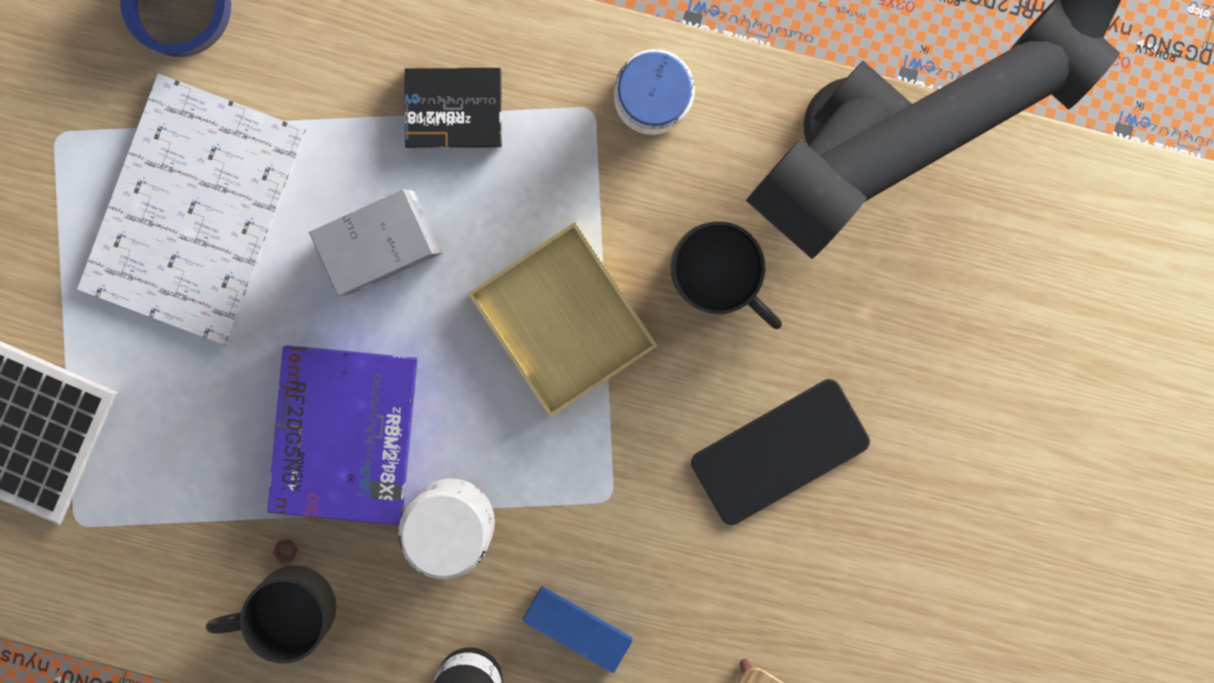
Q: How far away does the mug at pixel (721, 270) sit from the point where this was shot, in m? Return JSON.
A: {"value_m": 2.82}
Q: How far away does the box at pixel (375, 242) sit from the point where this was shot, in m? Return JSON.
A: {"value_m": 2.66}
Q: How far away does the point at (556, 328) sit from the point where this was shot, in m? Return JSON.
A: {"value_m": 2.82}
